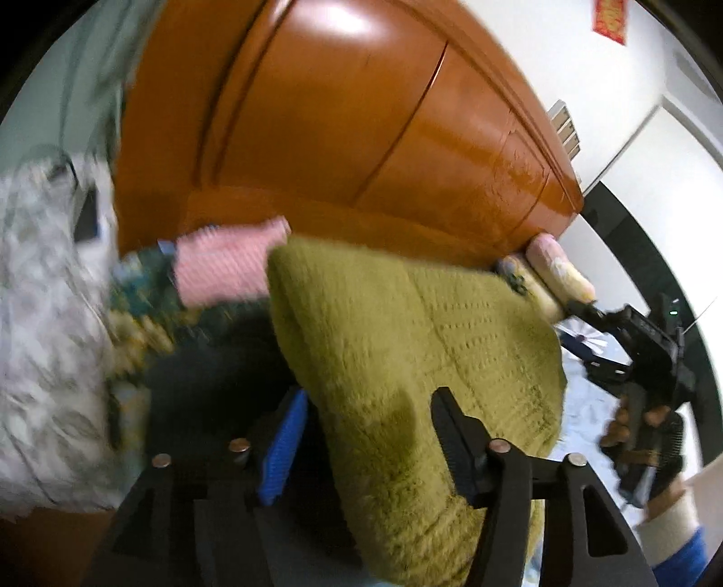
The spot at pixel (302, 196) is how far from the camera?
43.9 cm

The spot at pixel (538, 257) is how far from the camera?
95.1 cm

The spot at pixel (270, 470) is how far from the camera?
6.6 cm

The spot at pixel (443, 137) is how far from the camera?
43.2 cm

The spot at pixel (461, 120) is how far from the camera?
41.3 cm

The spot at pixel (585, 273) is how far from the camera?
133.8 cm

